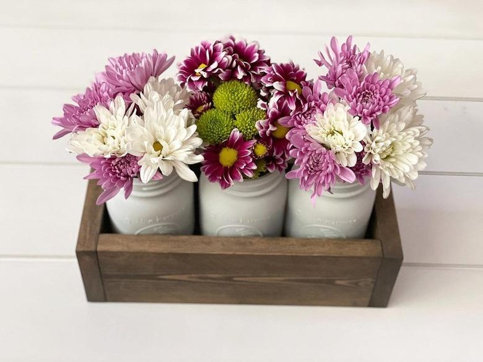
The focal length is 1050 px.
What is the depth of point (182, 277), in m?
1.058
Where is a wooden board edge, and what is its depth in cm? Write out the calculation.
Location: (238, 246)
Edges: (100, 244), (379, 249)
Size in pixels = sqrt((379 - 100)**2 + (249 - 244)**2) = 279 px
True size ~ 27.4 cm
Distance from the camera = focal length * true size / size in pixels = 1050 * 27.4 / 279 = 103.1 cm
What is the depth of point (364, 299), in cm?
109.0
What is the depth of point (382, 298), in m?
1.089
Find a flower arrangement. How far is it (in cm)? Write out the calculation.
Location: (356, 122)
Edges: (314, 202), (389, 55)
Size in pixels = sqrt((389 - 314)**2 + (202 - 55)**2) = 165 px
True size ~ 14.9 cm
Distance from the camera = focal length * true size / size in pixels = 1050 * 14.9 / 165 = 94.8 cm
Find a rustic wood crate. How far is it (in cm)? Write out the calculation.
Location: (239, 264)
Edges: (78, 262), (398, 267)
Size in pixels = sqrt((398 - 78)**2 + (267 - 262)**2) = 320 px
True size ~ 31.9 cm
Distance from the camera = focal length * true size / size in pixels = 1050 * 31.9 / 320 = 104.7 cm
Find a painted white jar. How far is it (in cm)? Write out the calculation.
Location: (329, 211)
Edges: (286, 216), (372, 207)
Size in pixels = sqrt((372 - 286)**2 + (216 - 207)**2) = 86 px
True size ~ 8.5 cm
Distance from the camera = focal length * true size / size in pixels = 1050 * 8.5 / 86 = 103.8 cm
